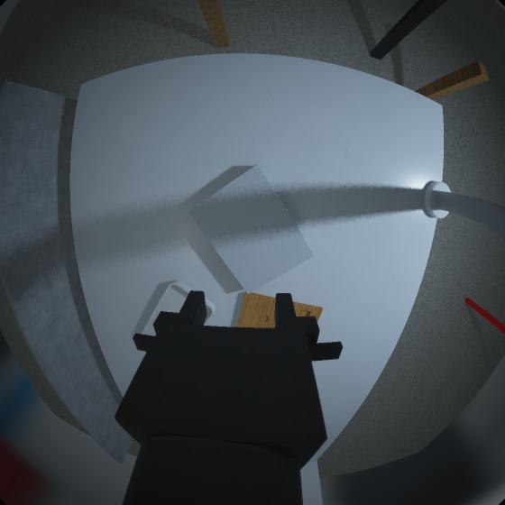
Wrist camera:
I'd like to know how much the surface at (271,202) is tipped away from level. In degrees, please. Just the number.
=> 0
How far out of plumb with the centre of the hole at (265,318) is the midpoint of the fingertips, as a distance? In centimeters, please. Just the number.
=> 20.6
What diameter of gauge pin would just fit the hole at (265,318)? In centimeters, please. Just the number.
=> 1.9
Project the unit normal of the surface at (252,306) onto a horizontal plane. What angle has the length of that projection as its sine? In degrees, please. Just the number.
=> 0
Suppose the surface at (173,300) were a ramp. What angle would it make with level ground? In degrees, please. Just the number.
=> 0
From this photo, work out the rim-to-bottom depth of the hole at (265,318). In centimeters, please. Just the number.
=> 0.4
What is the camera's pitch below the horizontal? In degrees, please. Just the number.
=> 73
